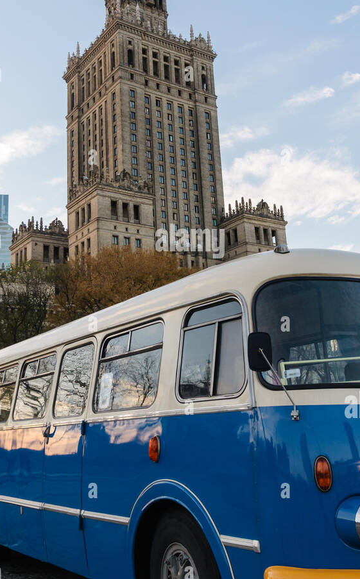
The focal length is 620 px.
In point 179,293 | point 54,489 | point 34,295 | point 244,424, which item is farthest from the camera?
point 34,295

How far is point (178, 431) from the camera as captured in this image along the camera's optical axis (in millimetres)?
4930

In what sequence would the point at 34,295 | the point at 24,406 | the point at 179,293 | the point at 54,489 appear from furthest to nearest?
the point at 34,295 > the point at 24,406 > the point at 54,489 > the point at 179,293

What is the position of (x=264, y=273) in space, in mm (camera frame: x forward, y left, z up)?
(4618, -629, 118)

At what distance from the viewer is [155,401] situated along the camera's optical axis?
5.33 meters

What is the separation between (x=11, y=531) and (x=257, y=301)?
17.0ft

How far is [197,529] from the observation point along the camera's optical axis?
4.61m

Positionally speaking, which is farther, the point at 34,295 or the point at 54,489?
the point at 34,295

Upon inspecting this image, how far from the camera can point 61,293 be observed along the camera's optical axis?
43795mm

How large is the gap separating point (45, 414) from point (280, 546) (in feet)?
13.2

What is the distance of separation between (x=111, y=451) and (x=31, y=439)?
6.79 feet

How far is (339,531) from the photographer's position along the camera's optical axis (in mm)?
3822

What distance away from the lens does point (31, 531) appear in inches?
289

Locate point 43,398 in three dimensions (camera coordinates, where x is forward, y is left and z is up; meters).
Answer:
(7.46, 1.62, -1.29)

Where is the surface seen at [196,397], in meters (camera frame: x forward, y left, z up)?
(4.86, -0.12, -0.84)

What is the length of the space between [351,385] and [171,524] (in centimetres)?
184

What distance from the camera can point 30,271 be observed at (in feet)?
147

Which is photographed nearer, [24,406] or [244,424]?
[244,424]

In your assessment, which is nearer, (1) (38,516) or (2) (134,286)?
(1) (38,516)

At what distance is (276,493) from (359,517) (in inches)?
20.0

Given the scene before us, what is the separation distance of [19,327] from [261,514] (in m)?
40.1

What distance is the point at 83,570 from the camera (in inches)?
243

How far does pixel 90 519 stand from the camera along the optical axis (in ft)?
19.7
